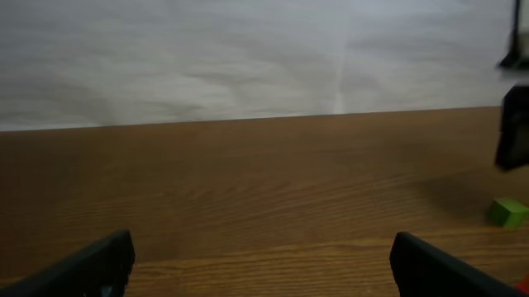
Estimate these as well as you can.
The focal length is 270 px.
1. how far r the fingers from the green cube
[cm]
38.9 cm
